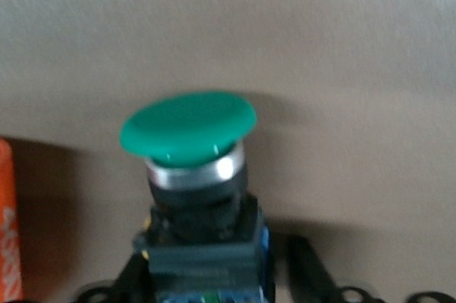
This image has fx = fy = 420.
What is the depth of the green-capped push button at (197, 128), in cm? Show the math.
Actual span ≈ 3.7 cm
Endpoints: (124, 147), (255, 114)
Apparent span = √((255 - 124)² + (147 - 114)²) = 135 px
Distance from the camera = focal length · actual span / apparent span = 420 · 3.7 / 135 = 11.5 cm
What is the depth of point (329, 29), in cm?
12.8
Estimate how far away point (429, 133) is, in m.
0.135
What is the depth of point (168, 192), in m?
0.114
